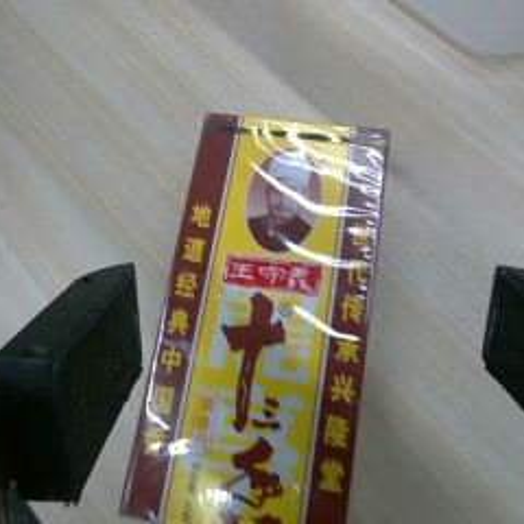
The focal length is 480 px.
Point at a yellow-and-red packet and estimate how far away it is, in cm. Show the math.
Position in the image: (243, 450)
Edge pixels: (165, 312), (365, 337)
Apparent span = √((365 − 165)² + (337 − 312)²) = 202 px
True span ≈ 5.6 cm
Distance from the camera = focal length × true span ÷ apparent span = 480 × 5.6 ÷ 202 = 13.3 cm
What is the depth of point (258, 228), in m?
0.140
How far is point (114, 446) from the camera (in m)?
0.150
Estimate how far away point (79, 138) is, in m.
0.181
